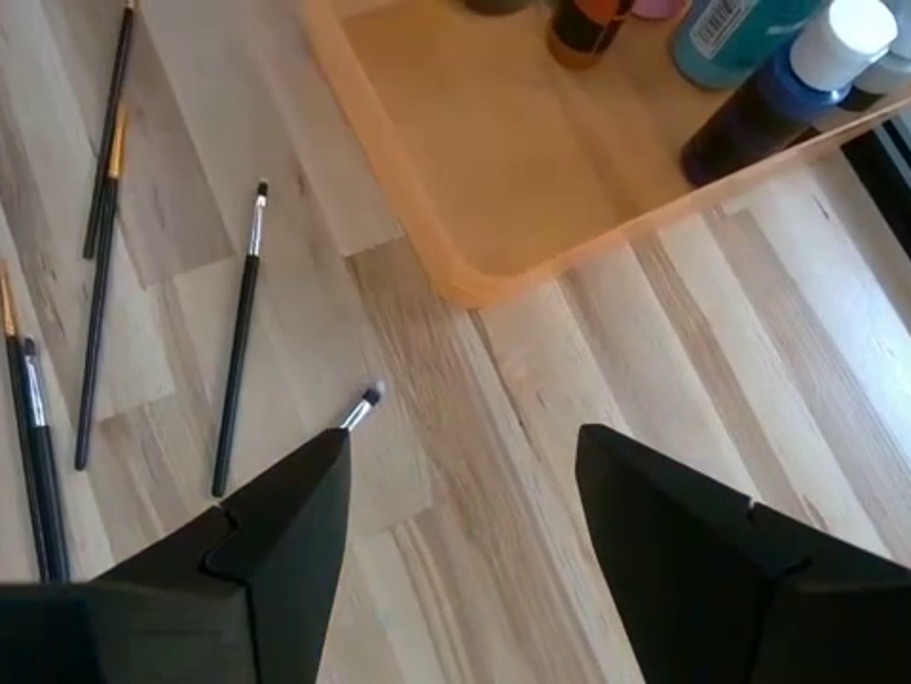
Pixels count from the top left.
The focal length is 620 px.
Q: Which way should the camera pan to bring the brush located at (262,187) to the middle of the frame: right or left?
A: left
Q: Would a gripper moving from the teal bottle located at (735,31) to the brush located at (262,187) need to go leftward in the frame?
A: yes
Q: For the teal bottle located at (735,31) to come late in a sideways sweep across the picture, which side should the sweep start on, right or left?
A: left
